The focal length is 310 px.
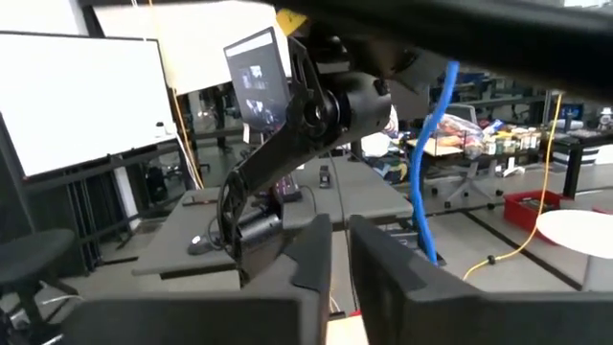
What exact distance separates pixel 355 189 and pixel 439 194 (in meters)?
2.64

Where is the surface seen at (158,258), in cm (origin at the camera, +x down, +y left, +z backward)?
(23.7, 43.0, -85.8)

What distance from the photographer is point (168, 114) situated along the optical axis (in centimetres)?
287.0

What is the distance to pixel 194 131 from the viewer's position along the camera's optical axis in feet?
10.72

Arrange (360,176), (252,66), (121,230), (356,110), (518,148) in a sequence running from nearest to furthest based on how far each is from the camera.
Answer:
(356,110), (252,66), (360,176), (518,148), (121,230)

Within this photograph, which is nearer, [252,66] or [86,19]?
[252,66]

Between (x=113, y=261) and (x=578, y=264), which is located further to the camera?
(x=113, y=261)

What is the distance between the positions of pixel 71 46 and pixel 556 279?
11.910 ft

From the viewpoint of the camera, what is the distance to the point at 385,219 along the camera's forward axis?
0.86 metres

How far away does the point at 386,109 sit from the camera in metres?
0.27

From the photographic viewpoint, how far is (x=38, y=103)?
6.603 ft

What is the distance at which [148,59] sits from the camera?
2.67 meters

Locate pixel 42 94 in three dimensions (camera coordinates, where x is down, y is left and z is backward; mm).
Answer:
(-525, 1795, -2034)

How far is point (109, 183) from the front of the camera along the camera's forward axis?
2.64m

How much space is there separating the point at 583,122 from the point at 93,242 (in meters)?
3.94

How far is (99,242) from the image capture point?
8.334ft

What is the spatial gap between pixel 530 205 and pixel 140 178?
3.53 meters

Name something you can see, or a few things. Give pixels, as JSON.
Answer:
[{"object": "cord", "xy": [416, 172]}]
